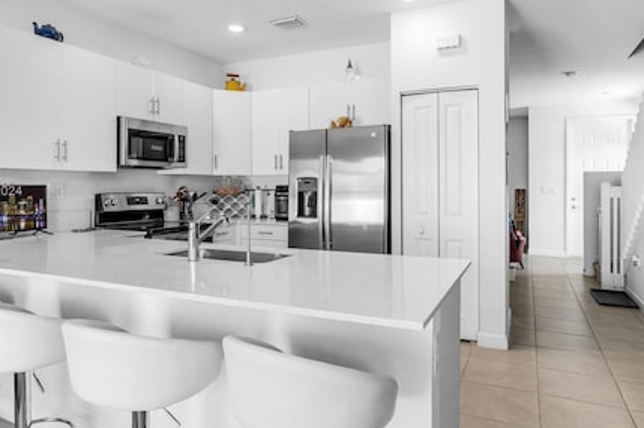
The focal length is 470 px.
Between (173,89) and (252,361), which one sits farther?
(173,89)

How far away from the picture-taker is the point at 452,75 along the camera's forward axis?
374 cm

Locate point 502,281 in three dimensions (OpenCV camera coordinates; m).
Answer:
(1.40, 0.52, 3.70)

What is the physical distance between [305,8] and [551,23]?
230 centimetres

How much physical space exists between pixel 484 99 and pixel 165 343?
3.11 m

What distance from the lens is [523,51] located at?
5.18 meters

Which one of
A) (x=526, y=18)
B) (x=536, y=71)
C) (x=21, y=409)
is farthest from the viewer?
(x=536, y=71)

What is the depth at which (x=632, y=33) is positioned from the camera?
15.2 ft

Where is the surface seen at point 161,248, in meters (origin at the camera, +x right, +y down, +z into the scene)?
(-0.88, 0.19, 2.55)

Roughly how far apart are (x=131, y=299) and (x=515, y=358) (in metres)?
2.80

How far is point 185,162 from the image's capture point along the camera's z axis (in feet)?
14.7

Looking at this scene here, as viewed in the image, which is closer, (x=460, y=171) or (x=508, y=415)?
(x=508, y=415)

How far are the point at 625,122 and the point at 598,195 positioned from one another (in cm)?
260

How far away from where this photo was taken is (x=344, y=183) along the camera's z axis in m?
4.03

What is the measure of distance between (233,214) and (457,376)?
355 centimetres

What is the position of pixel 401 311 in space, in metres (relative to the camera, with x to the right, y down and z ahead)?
(0.21, 0.26, 1.28)

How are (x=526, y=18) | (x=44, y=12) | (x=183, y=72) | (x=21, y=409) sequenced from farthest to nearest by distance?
(x=183, y=72), (x=526, y=18), (x=44, y=12), (x=21, y=409)

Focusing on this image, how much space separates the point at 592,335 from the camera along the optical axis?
4076 millimetres

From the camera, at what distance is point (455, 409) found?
6.84ft

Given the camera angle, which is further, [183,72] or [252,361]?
[183,72]

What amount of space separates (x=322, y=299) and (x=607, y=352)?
10.6ft

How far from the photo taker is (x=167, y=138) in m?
4.23

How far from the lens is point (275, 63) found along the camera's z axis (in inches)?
208
